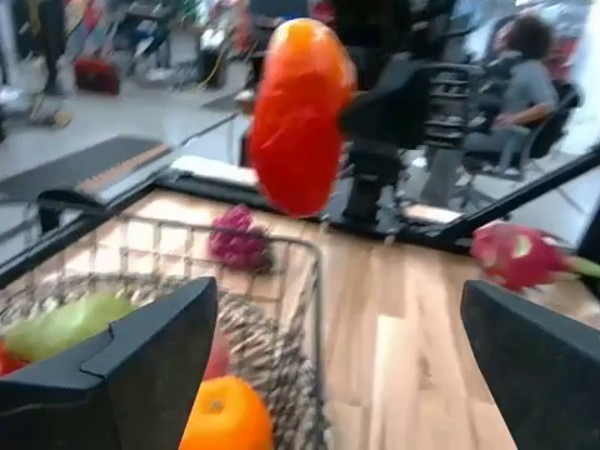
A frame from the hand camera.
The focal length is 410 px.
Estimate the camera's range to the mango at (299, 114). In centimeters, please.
about 25.1 centimeters
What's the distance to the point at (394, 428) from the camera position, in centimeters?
about 34.7 centimeters
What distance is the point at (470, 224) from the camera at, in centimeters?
about 63.6 centimeters
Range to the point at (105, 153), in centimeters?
about 310.1 centimeters
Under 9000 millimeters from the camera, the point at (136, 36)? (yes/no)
yes
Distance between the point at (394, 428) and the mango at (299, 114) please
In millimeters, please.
about 276 millimeters
